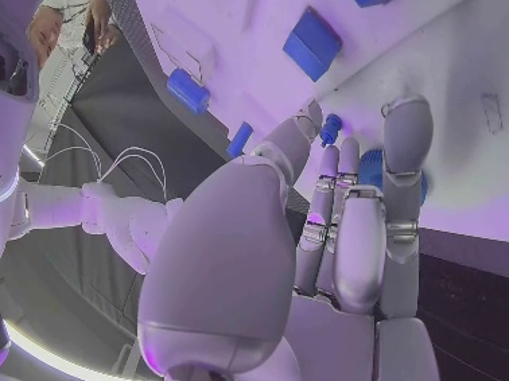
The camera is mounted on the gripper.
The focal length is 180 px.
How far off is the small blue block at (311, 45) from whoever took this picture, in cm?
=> about 7.0 centimeters
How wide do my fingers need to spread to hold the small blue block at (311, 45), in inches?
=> about 0.8 inches
